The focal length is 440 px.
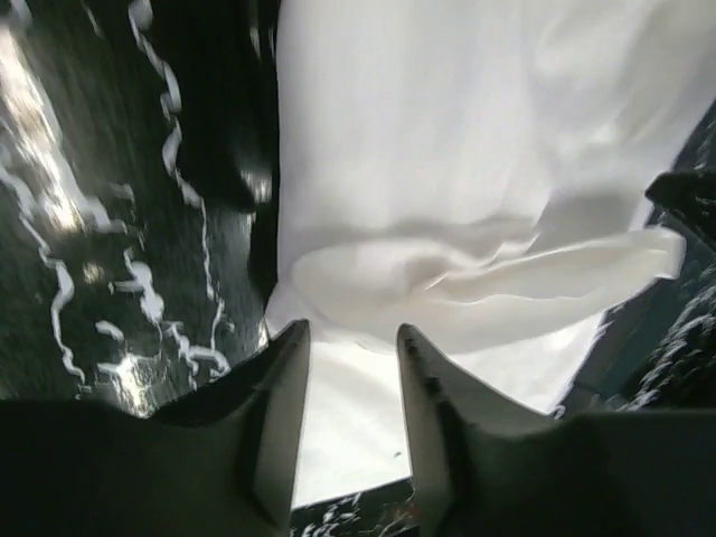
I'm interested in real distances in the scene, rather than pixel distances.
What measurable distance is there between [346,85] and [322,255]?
6.7 cm

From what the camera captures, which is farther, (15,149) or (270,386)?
(15,149)

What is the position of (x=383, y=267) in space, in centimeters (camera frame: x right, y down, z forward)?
(1.0, -0.2, 19.0)

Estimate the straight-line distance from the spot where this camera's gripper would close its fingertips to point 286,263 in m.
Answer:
0.048

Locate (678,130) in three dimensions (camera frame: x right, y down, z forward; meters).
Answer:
(0.168, -0.075, 0.227)

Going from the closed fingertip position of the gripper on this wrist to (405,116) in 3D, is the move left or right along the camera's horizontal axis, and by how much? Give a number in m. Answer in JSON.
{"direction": "right", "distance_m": 0.019}

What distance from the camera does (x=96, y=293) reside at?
165mm

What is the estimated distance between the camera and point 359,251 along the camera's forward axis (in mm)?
183

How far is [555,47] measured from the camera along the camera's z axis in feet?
0.543

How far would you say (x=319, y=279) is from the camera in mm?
184

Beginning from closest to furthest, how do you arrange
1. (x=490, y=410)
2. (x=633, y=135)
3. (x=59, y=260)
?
(x=490, y=410)
(x=59, y=260)
(x=633, y=135)

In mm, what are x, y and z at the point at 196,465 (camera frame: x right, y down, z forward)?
(-19, 22, 50)

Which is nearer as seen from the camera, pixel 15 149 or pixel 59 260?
pixel 15 149

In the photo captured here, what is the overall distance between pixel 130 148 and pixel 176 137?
15mm

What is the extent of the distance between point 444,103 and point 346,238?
64 mm

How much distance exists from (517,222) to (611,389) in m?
0.302

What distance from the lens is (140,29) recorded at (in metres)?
0.123

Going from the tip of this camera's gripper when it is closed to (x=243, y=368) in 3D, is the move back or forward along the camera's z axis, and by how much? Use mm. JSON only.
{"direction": "back", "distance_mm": 53}

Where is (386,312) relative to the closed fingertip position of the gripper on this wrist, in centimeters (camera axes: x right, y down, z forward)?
(1.4, -0.1, 5.4)

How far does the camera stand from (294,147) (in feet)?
0.520

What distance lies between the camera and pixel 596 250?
0.750 ft

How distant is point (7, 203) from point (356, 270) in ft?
0.402

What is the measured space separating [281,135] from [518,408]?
0.397 feet

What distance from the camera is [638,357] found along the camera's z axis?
0.395 meters

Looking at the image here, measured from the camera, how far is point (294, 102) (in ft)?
0.486

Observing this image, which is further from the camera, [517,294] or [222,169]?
[517,294]

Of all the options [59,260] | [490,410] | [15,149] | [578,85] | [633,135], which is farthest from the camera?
[633,135]
